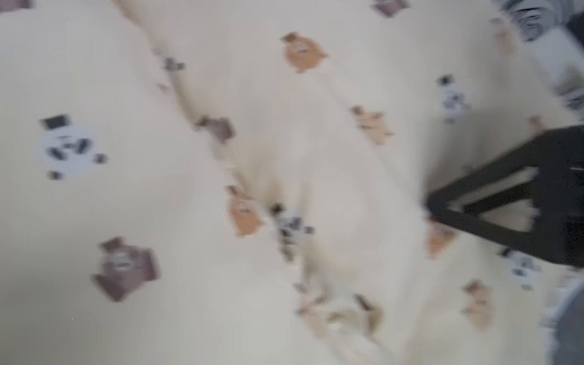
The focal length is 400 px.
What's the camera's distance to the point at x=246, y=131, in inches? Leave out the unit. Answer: 10.8
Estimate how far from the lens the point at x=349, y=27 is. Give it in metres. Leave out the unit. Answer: 0.324
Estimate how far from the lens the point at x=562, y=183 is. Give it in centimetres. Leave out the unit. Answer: 25.9
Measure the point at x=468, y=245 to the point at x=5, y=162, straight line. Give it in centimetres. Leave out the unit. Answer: 29.9
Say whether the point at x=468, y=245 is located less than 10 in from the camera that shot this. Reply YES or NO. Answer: NO
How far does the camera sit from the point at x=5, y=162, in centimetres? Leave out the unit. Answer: 15.7
